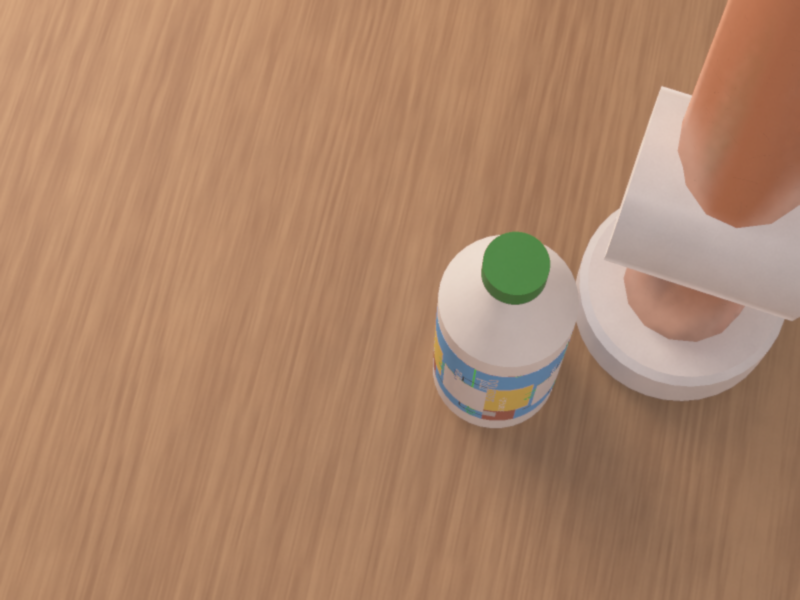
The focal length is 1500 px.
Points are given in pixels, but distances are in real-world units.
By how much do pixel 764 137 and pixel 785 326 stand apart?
0.24m

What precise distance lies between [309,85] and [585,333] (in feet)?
0.71

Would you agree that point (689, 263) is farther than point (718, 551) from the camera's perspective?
No

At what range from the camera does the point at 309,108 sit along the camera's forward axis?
862 mm

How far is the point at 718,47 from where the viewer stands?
59.3 cm

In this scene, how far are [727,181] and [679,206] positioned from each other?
0.099 ft

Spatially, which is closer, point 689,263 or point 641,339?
point 689,263

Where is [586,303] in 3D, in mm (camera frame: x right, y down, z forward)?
(98, 2, 787)

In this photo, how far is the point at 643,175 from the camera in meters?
0.65

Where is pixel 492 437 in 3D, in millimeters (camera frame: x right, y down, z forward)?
(49, 73, 797)

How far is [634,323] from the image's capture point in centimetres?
78.1

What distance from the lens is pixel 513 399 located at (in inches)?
29.45

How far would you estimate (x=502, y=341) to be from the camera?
686mm

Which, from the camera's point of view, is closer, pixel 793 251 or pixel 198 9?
pixel 793 251

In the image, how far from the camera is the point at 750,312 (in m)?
0.78

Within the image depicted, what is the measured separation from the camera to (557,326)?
69.2cm

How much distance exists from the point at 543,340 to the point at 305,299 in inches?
7.01
